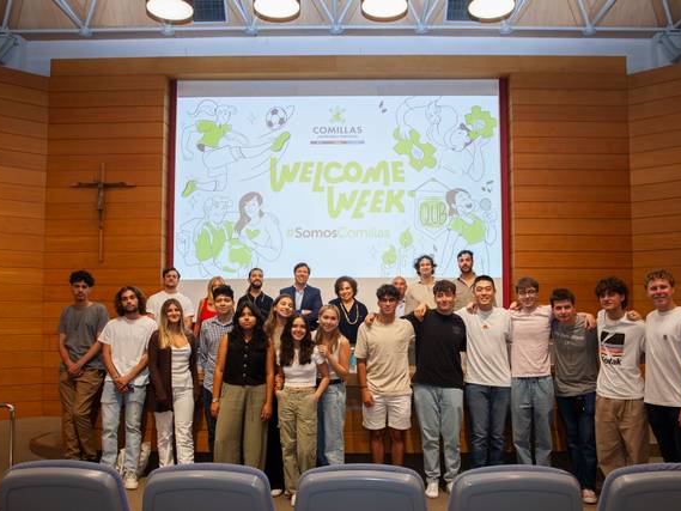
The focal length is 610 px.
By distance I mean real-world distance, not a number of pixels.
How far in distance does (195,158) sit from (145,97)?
934mm

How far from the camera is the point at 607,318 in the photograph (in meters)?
4.01

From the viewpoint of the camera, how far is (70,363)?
16.4ft

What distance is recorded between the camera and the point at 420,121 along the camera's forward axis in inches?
290

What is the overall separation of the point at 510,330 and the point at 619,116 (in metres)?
4.21

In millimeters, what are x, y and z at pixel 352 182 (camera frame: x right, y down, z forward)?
(144, -877, 7331)

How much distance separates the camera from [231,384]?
427 cm

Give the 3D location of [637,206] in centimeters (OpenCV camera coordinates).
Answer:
(347, -57, 710)

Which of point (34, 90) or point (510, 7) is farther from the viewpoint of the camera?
point (34, 90)

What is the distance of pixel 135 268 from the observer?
7214 millimetres

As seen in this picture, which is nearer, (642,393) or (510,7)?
(642,393)

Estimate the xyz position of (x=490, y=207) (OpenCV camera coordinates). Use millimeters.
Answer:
(1795, -574, 7305)

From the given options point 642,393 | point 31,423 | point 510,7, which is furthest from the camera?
point 31,423

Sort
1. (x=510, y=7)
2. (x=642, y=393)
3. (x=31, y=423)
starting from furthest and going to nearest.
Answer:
(x=31, y=423)
(x=510, y=7)
(x=642, y=393)

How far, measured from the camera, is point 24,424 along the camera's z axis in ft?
22.1

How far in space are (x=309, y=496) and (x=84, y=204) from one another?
649cm

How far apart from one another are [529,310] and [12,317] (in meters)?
5.86

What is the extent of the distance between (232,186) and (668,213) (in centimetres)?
506

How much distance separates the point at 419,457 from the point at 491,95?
15.2ft

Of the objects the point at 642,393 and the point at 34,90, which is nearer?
the point at 642,393

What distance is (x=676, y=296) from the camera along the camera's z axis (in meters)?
6.80

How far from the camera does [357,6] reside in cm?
757

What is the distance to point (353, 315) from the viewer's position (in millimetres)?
5300
